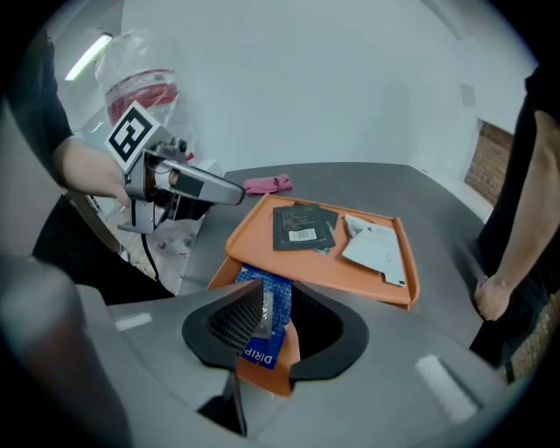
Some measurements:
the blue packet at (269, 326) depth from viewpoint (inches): 5.2
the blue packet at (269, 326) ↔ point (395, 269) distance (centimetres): 16.4
